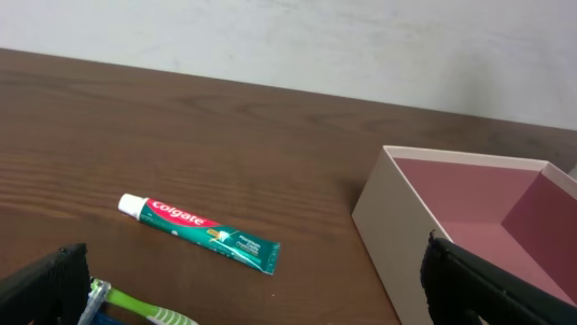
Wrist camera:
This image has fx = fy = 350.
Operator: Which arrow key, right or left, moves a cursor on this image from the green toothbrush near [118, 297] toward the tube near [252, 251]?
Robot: right
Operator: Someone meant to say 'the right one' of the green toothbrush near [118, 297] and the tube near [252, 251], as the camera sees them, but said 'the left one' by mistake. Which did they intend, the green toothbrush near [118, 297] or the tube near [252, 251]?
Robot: the tube
